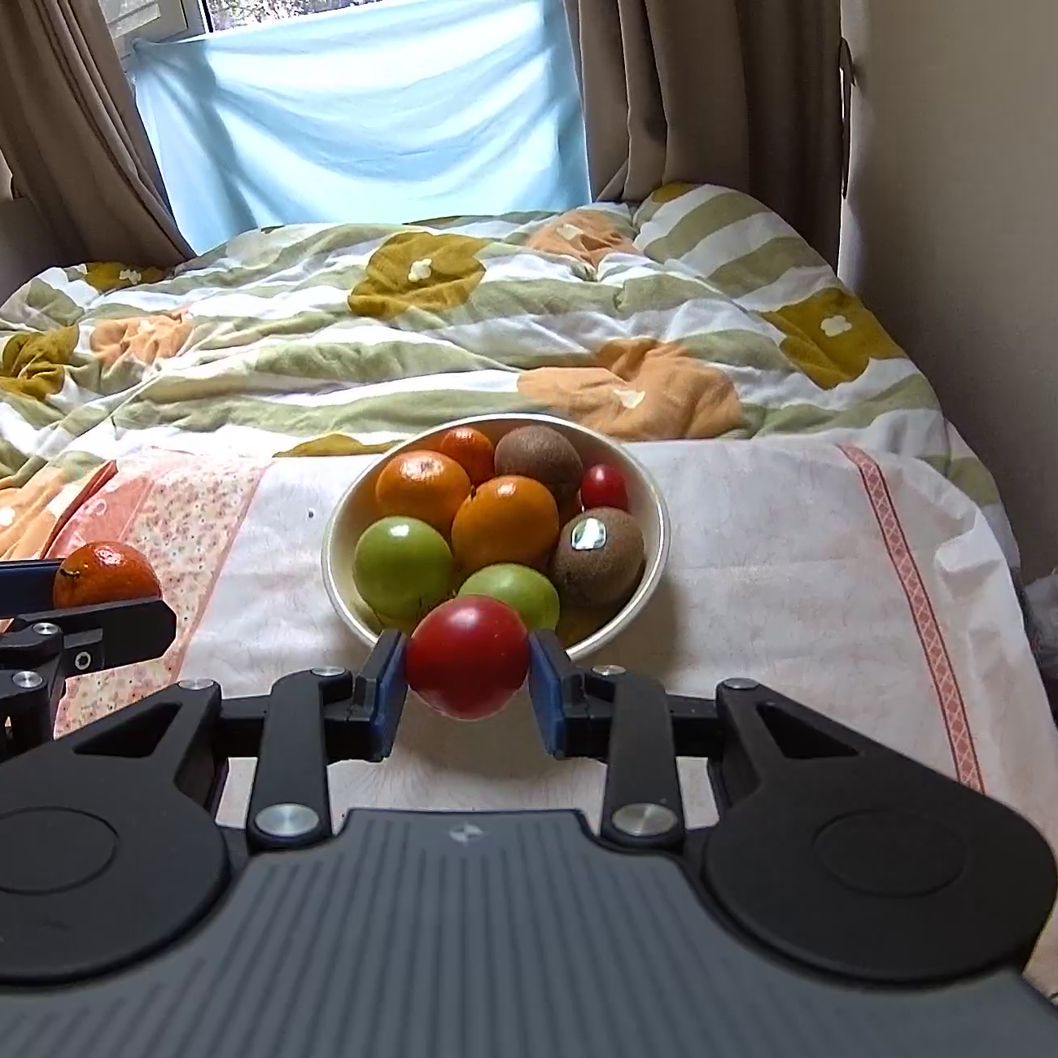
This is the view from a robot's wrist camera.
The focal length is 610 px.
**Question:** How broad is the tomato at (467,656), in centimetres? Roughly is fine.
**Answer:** 3 cm

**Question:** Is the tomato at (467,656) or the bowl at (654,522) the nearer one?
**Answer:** the tomato

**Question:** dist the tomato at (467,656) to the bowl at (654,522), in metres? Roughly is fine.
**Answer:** 0.23 m

